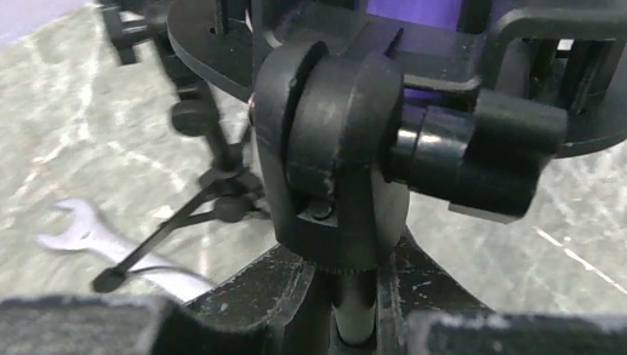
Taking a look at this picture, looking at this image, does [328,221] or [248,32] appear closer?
[328,221]

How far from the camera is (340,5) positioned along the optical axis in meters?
0.10

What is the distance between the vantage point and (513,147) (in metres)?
0.06

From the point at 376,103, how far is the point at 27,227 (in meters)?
0.43

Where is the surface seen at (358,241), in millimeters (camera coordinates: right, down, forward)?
(7, 10, 79)

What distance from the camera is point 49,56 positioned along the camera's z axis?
1.728ft

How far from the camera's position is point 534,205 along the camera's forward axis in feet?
1.26

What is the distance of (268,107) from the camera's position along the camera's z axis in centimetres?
6.4

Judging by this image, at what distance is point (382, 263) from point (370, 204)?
2.8 centimetres

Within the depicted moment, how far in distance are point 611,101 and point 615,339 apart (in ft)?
0.25

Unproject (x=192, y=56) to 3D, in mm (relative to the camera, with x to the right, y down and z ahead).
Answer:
(-23, -23, 102)

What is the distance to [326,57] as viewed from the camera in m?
0.07

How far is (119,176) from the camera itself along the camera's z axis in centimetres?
44.2

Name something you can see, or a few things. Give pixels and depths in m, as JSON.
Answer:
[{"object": "stand", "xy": [335, 161], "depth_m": 0.063}]

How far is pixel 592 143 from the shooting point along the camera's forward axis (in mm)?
88

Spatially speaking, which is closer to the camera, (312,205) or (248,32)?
(312,205)

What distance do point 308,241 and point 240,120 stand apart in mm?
387

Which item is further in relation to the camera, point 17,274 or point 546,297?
point 17,274
